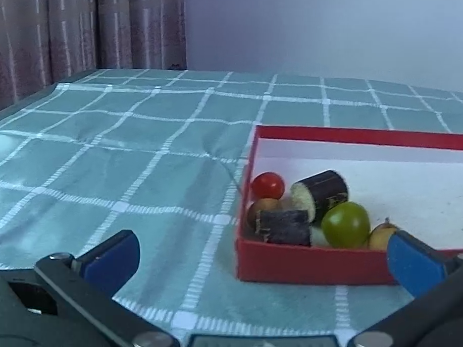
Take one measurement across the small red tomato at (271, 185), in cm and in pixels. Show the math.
Physical span ~ 2.6 cm
Edge pixels: (251, 185), (284, 185)
Apparent span = 284 - 251 = 33 px
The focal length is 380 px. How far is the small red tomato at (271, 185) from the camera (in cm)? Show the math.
Distance from the camera = focal length * physical span / apparent span = 380 * 2.6 / 33 = 29.9 cm
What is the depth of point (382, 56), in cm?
112.8
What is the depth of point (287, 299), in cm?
20.8
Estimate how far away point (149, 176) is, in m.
0.336
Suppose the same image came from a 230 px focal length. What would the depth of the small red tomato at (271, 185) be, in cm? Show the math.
Distance from the camera = focal length * physical span / apparent span = 230 * 2.6 / 33 = 18.1 cm
